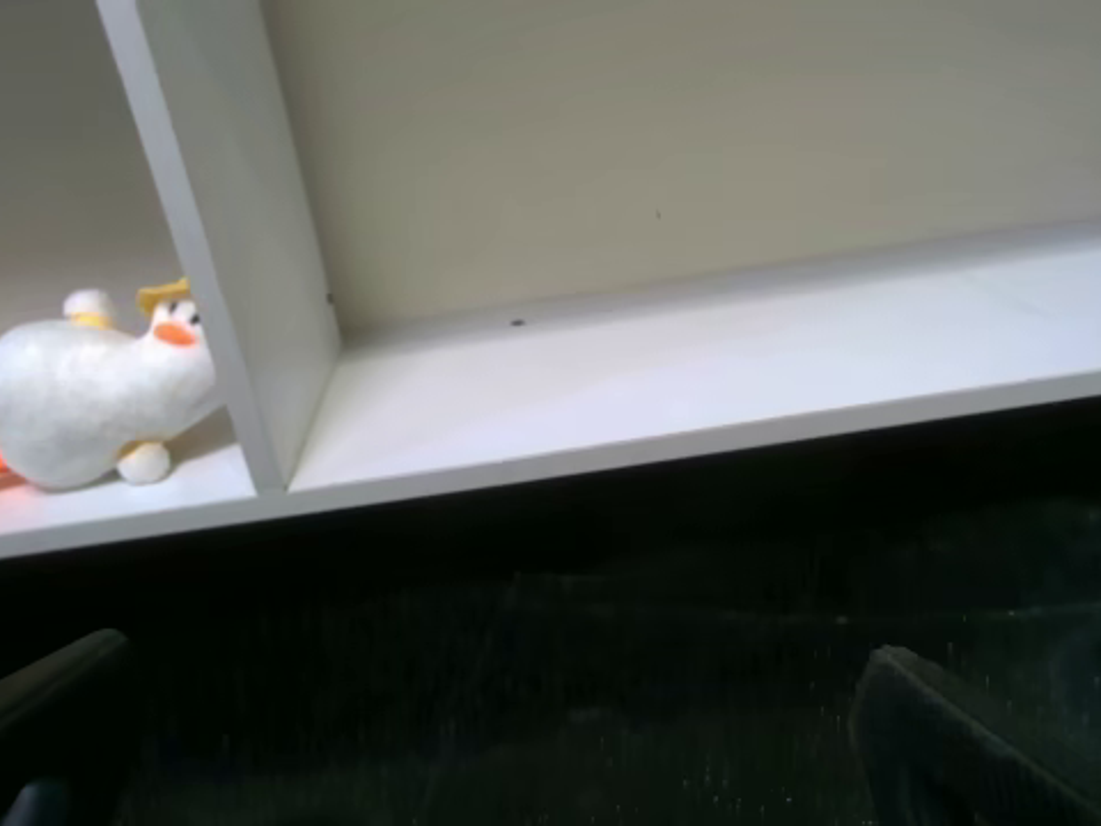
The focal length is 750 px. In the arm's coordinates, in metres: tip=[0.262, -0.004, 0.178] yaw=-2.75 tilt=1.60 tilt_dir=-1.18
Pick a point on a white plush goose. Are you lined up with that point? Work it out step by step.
White plush goose: at (92, 400)
Where the gripper would land, going straight down: below the picture
Error right in the picture ≈ -0.196 m
Error up in the picture ≈ 0.224 m
Picture right, in the arm's axes = (cos(yaw), sin(yaw)) = (cos(-2.75), sin(-2.75)) = (-0.924, -0.382)
Picture up, in the arm's axes = (-sin(yaw), cos(yaw)) = (0.382, -0.924)
Move = error right · picture right + error up · picture up = -0.196 · (-0.924, -0.382) + 0.224 · (0.382, -0.924) = (0.267, -0.132) m
Goal = tip + move = (0.262, -0.004) + (0.267, -0.132) = (0.529, -0.136) m
Length of the move = √(0.267² + (-0.132)²) = 0.298 m
Lined up (within 0.02 m)? 0.298 ≥ 0.02, so no
